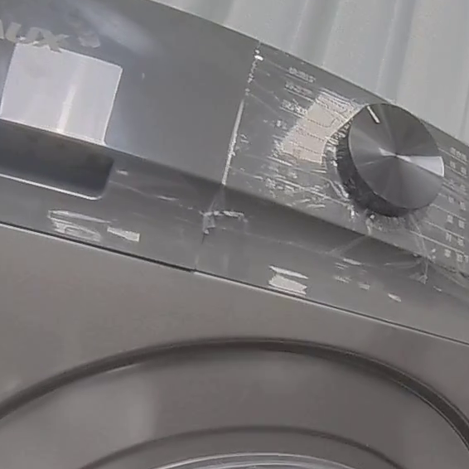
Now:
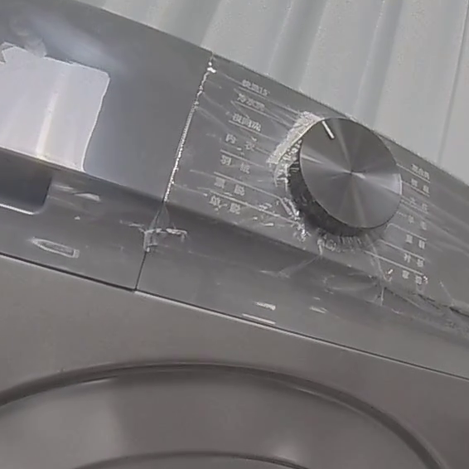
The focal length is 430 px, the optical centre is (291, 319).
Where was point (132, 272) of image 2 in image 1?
[192, 254]
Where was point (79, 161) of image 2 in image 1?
[138, 146]
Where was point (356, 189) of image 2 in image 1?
[401, 171]
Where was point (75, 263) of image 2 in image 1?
[136, 245]
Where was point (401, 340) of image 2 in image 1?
[443, 317]
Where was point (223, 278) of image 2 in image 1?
[277, 259]
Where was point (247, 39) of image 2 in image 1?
[268, 22]
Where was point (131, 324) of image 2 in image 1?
[190, 304]
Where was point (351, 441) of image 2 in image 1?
[396, 415]
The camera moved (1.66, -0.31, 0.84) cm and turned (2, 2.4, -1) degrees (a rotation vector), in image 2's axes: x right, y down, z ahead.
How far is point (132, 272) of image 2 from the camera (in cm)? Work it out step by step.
In image 1: (192, 254)
Lens distortion: too large to triangulate
Depth ~ 17.9 cm
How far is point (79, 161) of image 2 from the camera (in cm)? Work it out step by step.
In image 1: (138, 146)
Lens distortion: too large to triangulate
Depth ~ 15.8 cm
